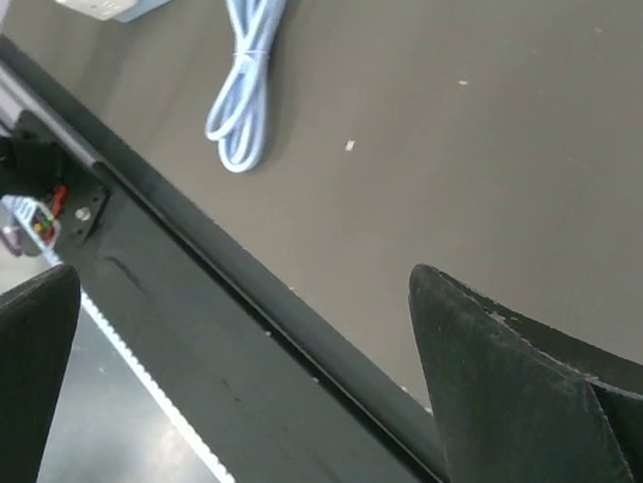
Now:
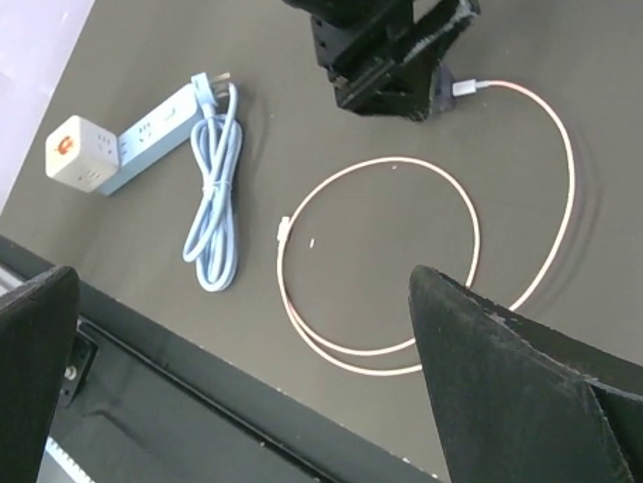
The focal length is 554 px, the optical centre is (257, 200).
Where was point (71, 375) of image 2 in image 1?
[84, 216]
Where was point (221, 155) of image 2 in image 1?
[260, 19]
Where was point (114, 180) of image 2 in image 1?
[134, 10]
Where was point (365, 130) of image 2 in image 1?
[438, 23]
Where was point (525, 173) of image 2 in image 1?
[617, 136]
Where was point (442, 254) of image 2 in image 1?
[492, 201]
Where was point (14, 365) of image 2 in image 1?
on the gripper
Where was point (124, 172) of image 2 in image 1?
[145, 3]
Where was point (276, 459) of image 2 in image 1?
[279, 351]
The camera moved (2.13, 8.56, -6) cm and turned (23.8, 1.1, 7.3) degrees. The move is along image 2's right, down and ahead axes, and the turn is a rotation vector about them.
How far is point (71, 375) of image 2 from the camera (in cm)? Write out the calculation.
Match in image 1: (84, 216)
Lens distortion: small
Corrected for the turn = (84, 216) rotated by (-23.8, -1.1, -7.3) degrees = (71, 491)
Disparity in y = 491 - 375 = 116 px
Pixels from centre = 491 - 200 = 291 px
Depth = (focal length · move down - pixels from centre · move ahead) / disparity = (554 · 8.56 - 291 · (-6)) / 116 = (4742.24 - (-1746)) / 116 = 6488.24 / 116 = 55.9 cm
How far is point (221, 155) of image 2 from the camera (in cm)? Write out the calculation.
Match in image 1: (260, 19)
Lens distortion: small
Corrected for the turn = (260, 19) rotated by (-23.8, -1.1, -7.3) degrees = (242, 256)
Disparity in y = 256 - 155 = 101 px
Pixels from centre = 256 - 200 = 56 px
Depth = (focal length · move down - pixels from centre · move ahead) / disparity = (554 · 8.56 - 56 · (-6)) / 101 = (4742.24 - (-336)) / 101 = 5078.24 / 101 = 50.3 cm
